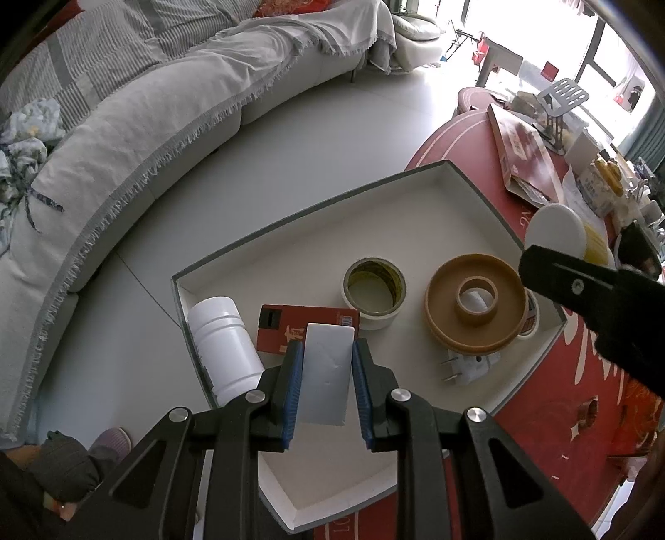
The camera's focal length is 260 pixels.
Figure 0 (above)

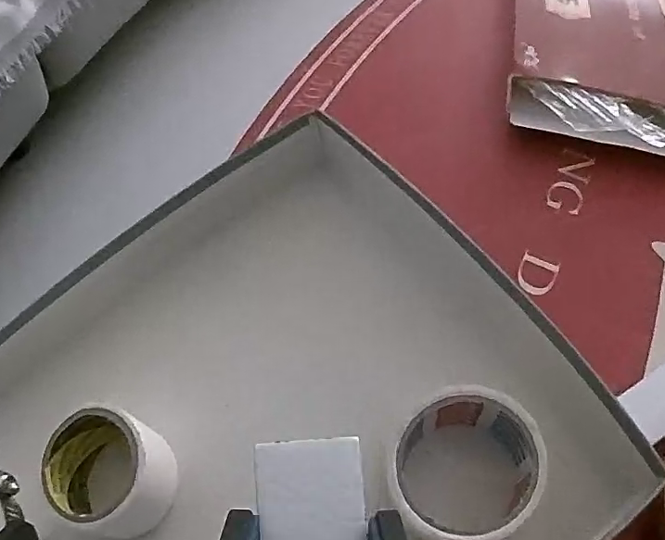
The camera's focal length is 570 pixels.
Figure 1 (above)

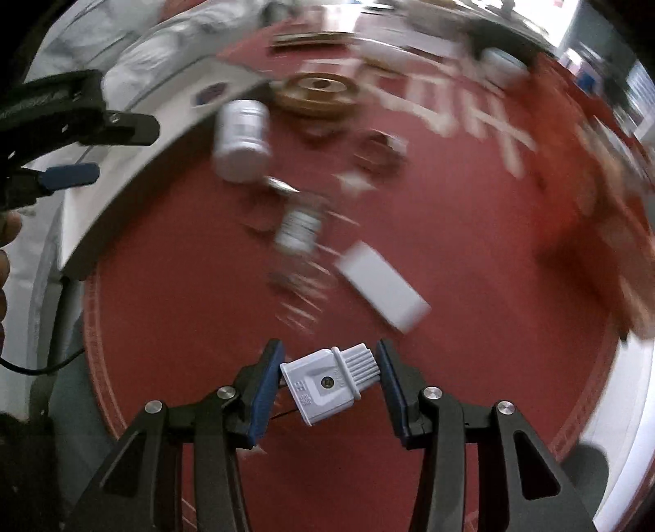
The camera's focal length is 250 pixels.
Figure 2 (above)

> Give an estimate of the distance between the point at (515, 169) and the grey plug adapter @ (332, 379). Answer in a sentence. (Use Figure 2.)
The distance of the point at (515, 169) from the grey plug adapter @ (332, 379) is about 24.4 centimetres.
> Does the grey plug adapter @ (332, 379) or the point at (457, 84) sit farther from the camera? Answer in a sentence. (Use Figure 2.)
As for the grey plug adapter @ (332, 379) and the point at (457, 84), the farther away is the point at (457, 84).
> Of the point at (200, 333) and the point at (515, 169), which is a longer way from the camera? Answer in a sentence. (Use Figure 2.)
For the point at (200, 333) versus the point at (515, 169), the deeper object is the point at (515, 169).
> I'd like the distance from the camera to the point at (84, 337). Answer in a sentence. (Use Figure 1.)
In camera coordinates, the point at (84, 337) has a depth of 25.2 centimetres.
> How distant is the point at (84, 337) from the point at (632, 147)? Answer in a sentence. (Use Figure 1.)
Measured in 3D, the distance from the point at (632, 147) to the point at (84, 337) is 27.7 centimetres.
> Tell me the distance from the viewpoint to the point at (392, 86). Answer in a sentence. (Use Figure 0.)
The point at (392, 86) lies at roughly 121.7 centimetres from the camera.
